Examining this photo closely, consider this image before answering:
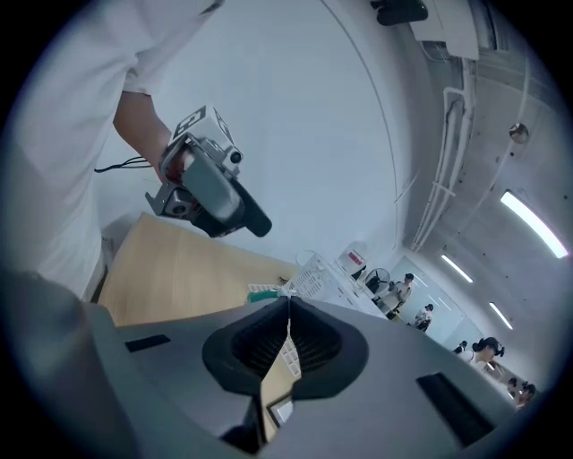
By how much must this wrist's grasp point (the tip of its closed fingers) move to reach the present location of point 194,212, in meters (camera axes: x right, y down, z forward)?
(-0.130, -0.079, 0.066)

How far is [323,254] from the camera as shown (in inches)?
57.61

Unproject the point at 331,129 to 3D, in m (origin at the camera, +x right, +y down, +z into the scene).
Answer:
(0.259, -0.614, 0.687)

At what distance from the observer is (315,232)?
1173 mm

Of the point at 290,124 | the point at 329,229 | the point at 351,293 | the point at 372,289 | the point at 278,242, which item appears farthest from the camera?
the point at 372,289

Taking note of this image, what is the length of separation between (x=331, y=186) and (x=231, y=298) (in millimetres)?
931

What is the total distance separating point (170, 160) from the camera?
12.4 centimetres

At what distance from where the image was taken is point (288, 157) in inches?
26.88

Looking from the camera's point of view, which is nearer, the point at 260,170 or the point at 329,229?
the point at 260,170

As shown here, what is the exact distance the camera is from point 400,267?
3.985 meters

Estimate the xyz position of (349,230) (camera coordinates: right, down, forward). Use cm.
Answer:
(68.7, -0.2, 145.5)

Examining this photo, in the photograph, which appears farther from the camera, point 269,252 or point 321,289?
point 269,252

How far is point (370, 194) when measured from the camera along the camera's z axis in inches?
49.44

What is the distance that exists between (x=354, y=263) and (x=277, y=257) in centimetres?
104.8

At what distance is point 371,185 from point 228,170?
1.391 metres

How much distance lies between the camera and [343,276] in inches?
20.08

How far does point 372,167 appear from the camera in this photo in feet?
3.434

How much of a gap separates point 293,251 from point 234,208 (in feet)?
3.530

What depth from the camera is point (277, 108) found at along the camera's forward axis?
0.506 metres

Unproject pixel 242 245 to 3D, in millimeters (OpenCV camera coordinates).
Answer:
(-308, 94, 863)

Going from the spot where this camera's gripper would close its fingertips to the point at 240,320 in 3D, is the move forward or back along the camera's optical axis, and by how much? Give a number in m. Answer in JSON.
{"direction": "back", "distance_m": 0.039}

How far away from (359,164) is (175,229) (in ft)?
4.106

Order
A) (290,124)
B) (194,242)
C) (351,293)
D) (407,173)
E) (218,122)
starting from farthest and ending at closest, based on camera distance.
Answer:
(407,173) → (290,124) → (194,242) → (351,293) → (218,122)

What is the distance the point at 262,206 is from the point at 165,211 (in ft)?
2.118

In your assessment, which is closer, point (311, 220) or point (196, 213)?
point (196, 213)

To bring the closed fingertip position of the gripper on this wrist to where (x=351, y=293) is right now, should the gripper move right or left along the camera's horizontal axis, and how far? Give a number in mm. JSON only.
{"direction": "right", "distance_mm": 216}

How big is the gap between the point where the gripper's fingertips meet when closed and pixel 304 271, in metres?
0.435
